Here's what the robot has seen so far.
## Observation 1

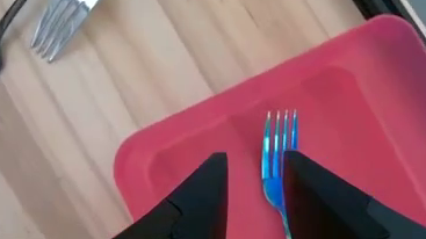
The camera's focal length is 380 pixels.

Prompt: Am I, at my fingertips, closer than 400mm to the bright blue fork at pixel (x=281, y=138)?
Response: yes

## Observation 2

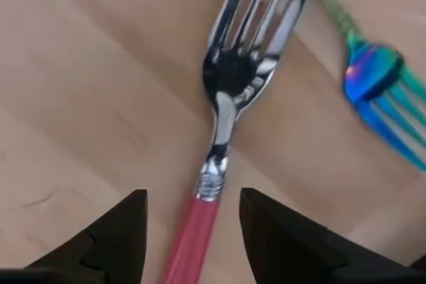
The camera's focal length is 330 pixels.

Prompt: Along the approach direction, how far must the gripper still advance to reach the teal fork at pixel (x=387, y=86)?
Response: about 20mm

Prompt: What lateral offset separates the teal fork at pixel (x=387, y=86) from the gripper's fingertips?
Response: right 68mm

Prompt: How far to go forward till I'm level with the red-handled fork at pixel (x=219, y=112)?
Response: about 19mm

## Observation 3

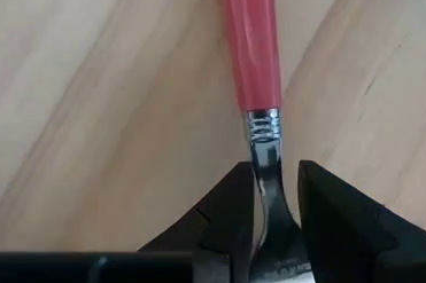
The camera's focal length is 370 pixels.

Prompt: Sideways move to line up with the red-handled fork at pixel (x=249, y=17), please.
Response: left 9mm

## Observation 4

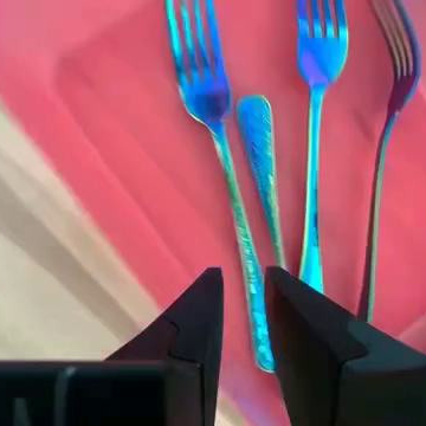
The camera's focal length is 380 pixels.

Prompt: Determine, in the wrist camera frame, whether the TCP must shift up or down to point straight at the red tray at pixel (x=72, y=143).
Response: up

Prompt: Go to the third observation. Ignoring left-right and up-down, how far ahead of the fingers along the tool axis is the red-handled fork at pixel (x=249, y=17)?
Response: about 13mm

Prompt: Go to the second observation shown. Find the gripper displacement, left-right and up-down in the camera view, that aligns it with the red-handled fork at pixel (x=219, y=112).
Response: right 8mm and up 25mm

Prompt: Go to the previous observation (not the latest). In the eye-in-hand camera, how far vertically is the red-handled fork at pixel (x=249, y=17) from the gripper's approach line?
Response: up 43mm

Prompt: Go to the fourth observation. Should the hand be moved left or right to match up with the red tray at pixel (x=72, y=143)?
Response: left

